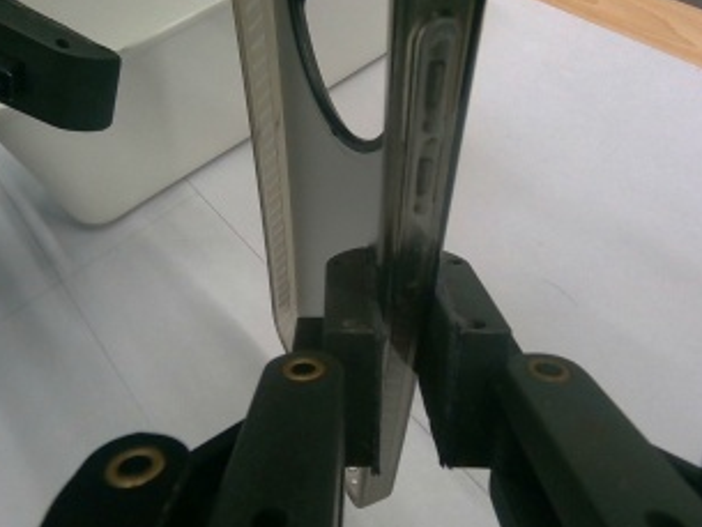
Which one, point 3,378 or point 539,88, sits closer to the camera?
point 3,378

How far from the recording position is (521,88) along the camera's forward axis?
332 millimetres

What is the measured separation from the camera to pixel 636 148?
295mm

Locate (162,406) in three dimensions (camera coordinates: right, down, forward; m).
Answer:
(-0.089, 0.067, 0.234)

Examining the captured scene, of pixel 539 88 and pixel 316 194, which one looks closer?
pixel 316 194

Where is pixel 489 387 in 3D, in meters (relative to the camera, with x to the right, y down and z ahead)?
(0.021, 0.019, 0.075)

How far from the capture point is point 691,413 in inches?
8.32

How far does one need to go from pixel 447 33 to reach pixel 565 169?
25.8 cm

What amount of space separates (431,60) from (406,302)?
0.129ft

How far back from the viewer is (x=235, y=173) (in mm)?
312

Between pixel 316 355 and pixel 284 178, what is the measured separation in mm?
69

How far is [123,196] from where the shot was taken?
11.34 inches

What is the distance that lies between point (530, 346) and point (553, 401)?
7.12 inches

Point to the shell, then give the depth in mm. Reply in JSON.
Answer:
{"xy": [332, 139], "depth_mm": 97}

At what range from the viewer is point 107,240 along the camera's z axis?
0.292 m

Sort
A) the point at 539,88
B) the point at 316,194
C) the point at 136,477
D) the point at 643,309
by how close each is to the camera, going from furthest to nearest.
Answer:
the point at 539,88, the point at 643,309, the point at 316,194, the point at 136,477

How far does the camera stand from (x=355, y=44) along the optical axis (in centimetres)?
33.3

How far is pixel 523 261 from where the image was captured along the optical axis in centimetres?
26.0
